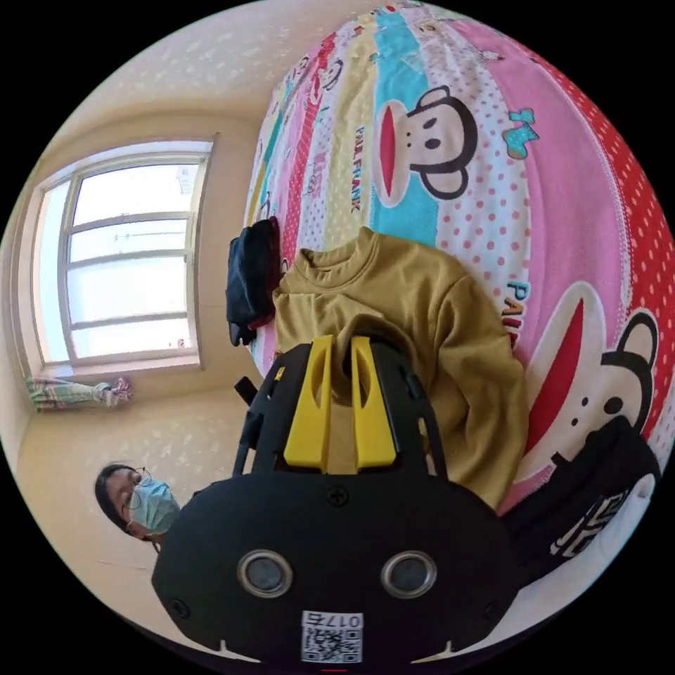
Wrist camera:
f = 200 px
Q: whether the spot at pixel (201, 214) is farther from the viewer than the spot at pixel (504, 389)
A: Yes.
Q: What depth does the camera see the spot at pixel (448, 186) at?
A: About 17.6 cm.
Q: Give the depth of the spot at pixel (191, 207) relative to the camera.
A: About 115.7 cm.
